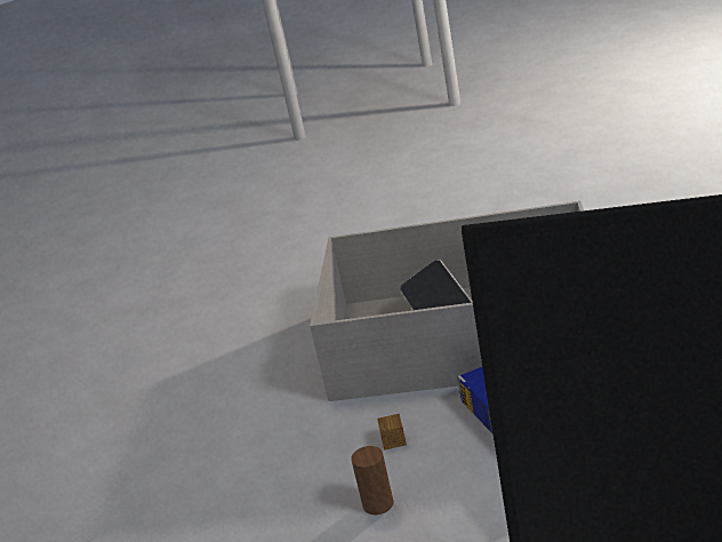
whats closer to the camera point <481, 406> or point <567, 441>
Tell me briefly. It's point <567, 441>.
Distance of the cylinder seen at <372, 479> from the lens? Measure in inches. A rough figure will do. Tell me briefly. 41 inches.
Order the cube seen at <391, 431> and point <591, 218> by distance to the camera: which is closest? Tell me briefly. It's point <591, 218>.
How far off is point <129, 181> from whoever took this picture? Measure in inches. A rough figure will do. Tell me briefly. About 87 inches.
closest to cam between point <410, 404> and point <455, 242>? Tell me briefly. It's point <410, 404>.
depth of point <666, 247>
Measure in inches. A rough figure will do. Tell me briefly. Point <666, 247> sits about 25 inches away.
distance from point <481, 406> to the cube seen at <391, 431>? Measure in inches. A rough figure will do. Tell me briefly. Somewhere around 4 inches.
